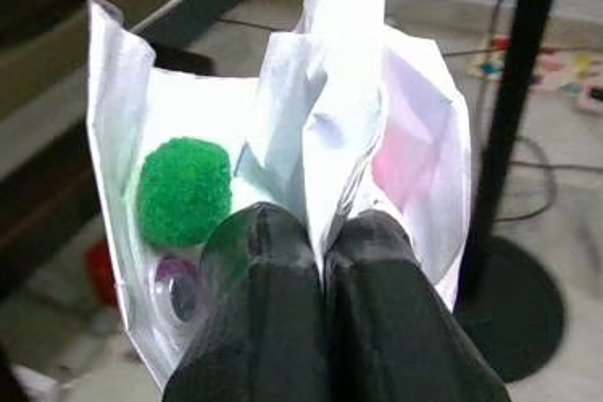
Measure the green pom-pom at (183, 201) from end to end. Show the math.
Actual size ≈ 2.0 cm
Edges: (183, 138), (183, 246)
Size in pixels = 246 − 138 = 108 px
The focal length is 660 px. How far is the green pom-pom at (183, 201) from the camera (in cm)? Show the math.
Depth = focal length × actual size / size in pixels = 660 × 2.0 / 108 = 12.2 cm
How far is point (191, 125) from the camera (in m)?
0.124
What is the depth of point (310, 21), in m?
0.107
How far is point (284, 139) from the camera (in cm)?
10.9
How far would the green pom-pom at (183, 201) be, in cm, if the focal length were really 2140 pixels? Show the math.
Depth = focal length × actual size / size in pixels = 2140 × 2.0 / 108 = 39.6 cm
